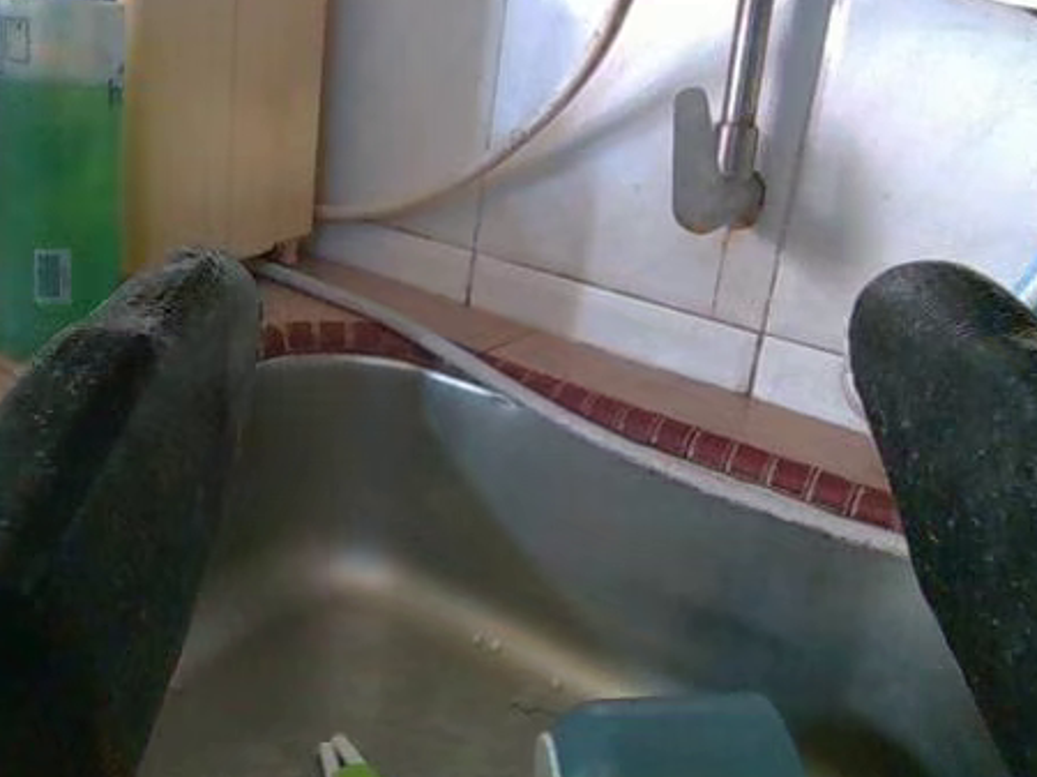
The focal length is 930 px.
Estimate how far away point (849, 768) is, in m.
0.409
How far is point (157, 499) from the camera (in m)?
0.070
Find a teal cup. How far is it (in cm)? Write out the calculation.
Position in the image: (671, 766)
Opposite edges: (535, 753), (798, 753)
Size in pixels = 798 - 535 = 263 px
Physical size ≈ 10.6 cm
Distance from the camera = focal length · physical size / size in pixels = 930 · 10.6 / 263 = 37.5 cm
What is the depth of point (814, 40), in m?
0.477
